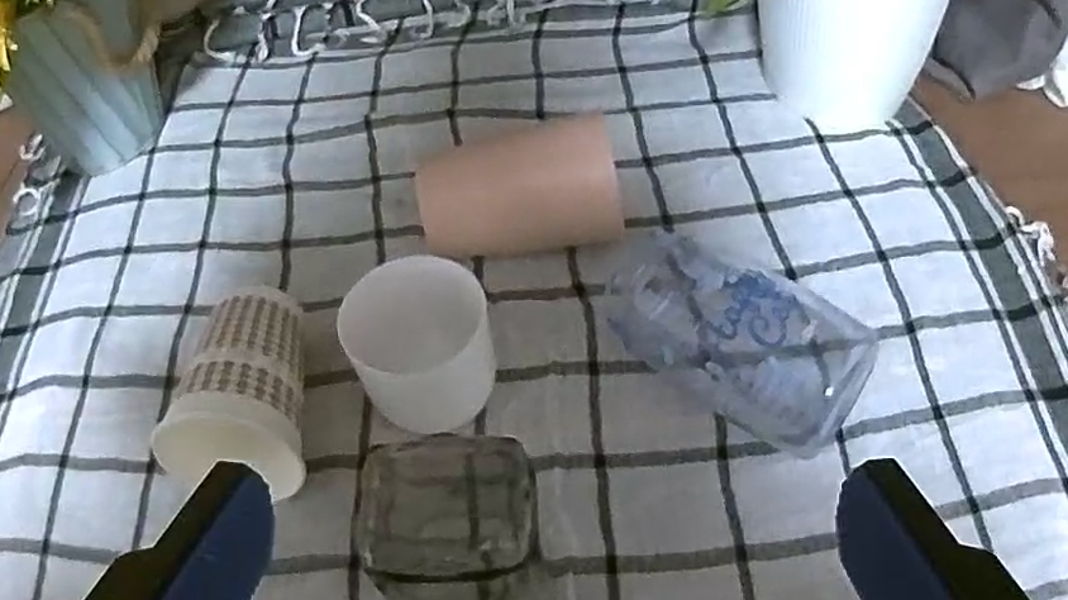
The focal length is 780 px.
<question>Which would a vertical shutter slit moving right-to-left across the frame expose first, the checked paper cup located at (239, 386) or the pink cup located at (520, 187)?</question>
<answer>The pink cup</answer>
<question>If the camera rolled a half turn around its lens axis, which side of the image would the white plant pot located at (853, 19) be on, right or left?</question>
<answer>Left</answer>
<question>In the camera view, does sliding the checked paper cup located at (239, 386) away from the white cup located at (419, 342) mean moving it right or left?</question>
<answer>Left</answer>
<question>After spinning the image a half circle, would the white plant pot located at (853, 19) lie right or left of centre?</question>
<answer>Left</answer>
